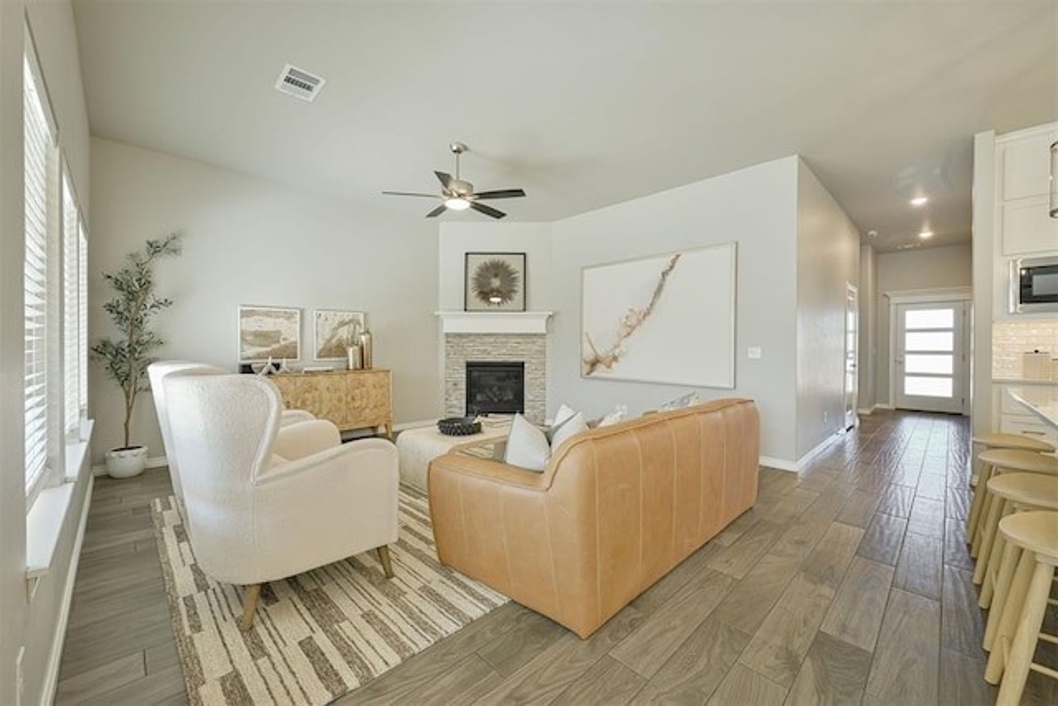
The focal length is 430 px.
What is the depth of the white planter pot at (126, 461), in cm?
382.3
